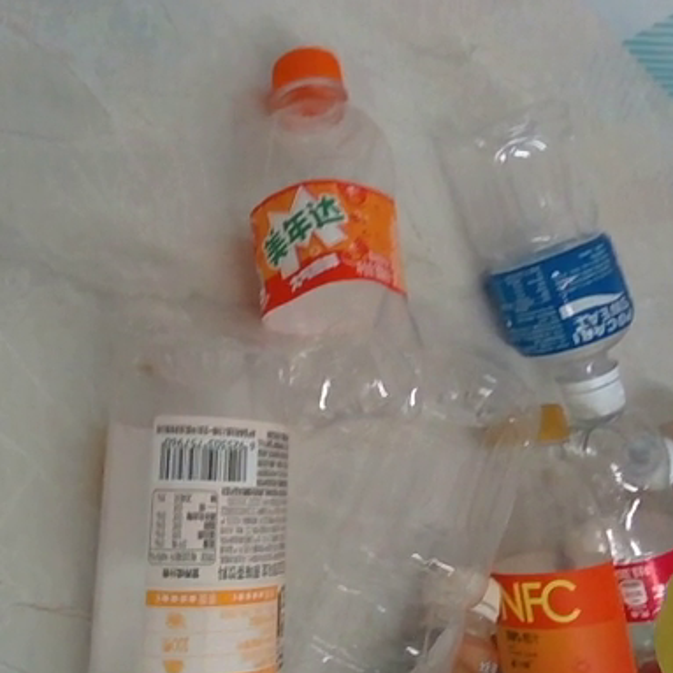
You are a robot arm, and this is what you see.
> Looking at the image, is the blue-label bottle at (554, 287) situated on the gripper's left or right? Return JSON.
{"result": "right"}
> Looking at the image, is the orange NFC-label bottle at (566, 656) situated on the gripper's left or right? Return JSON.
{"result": "right"}
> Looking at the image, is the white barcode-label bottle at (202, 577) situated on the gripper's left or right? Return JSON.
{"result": "left"}
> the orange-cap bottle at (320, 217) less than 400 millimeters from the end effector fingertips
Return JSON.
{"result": true}
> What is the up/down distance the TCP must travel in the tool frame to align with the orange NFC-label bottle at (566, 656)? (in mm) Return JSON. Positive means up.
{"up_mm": -173}
